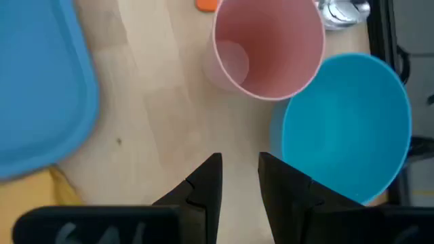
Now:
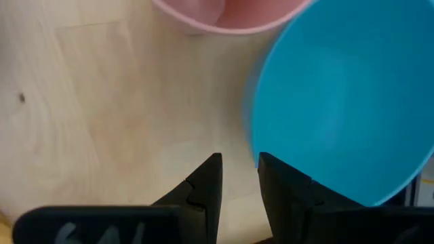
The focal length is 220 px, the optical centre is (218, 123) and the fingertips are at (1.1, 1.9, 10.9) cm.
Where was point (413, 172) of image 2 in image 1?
[392, 176]
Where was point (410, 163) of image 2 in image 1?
[388, 170]
